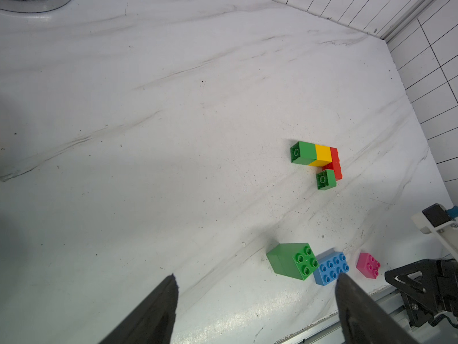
forward distance from the gripper tips along the tool axis to the pink brick at (368,265) ... 0.186 meters
hand lateral shift for the green cube at (291,258) ... 0.056 meters to the right
the small green brick at (303,151) sideways correction ... 0.103 meters to the right
the pink brick at (368,265) side relative to gripper (left/right) ... Right
the small green brick at (303,151) offset from the gripper tips along pointing direction ... 0.279 meters
